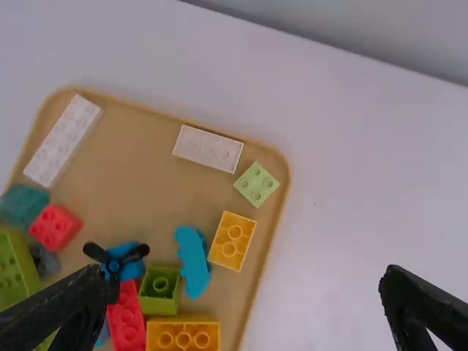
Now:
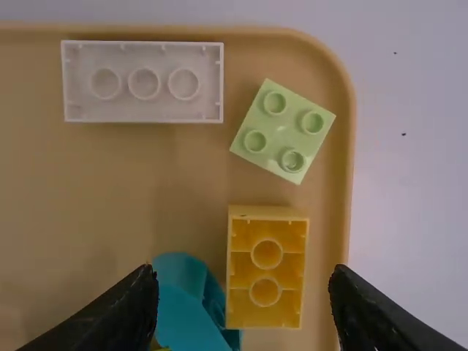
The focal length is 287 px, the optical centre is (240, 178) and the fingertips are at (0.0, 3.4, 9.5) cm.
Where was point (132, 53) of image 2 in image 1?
[208, 137]
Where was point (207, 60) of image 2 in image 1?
[235, 148]
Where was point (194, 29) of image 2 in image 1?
[235, 135]
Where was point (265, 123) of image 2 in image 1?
[250, 178]
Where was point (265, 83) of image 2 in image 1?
[255, 163]
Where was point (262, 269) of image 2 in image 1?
[230, 238]
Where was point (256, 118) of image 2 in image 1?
[247, 175]
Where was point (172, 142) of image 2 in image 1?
[209, 176]
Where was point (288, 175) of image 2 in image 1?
[253, 202]
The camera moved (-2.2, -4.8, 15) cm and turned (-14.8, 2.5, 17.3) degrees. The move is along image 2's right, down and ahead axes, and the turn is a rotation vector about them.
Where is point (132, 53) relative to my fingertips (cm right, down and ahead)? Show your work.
In image 1: (208, 137)
Lens distortion: small, but the parallax is too slight for a reliable depth
Depth by eye ≈ 11.5 cm
Right of the camera = (x − centre x) × depth / focal length = (132 − 240) × 11.5 / 287 = -4.3 cm
Down from the camera = (y − centre y) × depth / focal length = (53 − 178) × 11.5 / 287 = -5.0 cm
Offset = (right, down, depth) − fingertips = (-4.3, -5.0, 11.5) − (0.0, 3.4, 9.5) = (-4.3, -8.4, 2.0) cm
Between the fingers? no
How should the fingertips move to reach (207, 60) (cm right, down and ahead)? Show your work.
In image 1: (235, 148)
Lens distortion: small
Without the rotation = (235, 148) rotated by (14.8, -2.5, -17.3) degrees = (201, 75)
Shift in y = 75 − 60 = 15 px
Pixels from centre = 75 − 178 = -103 px
Depth = (focal length × move down − pixels from centre × move ahead) / shift = (287 × (-4.8) − (-103) × 15) / 15 = (-1377.6 − (-1545)) / 15 = 167.4 / 15 = 11.2 cm
Right of the camera = (x − centre x) × depth / focal length = (207 − 240) × 11.2 / 287 = -1.3 cm
Down from the camera = (y − centre y) × depth / focal length = (60 − 178) × 11.2 / 287 = -4.6 cm
Offset = (right, down, depth) − fingertips = (-1.3, -4.6, 11.2) − (0.0, 3.4, 9.5) = (-1.3, -8.0, 1.7) cm
Between the fingers? no
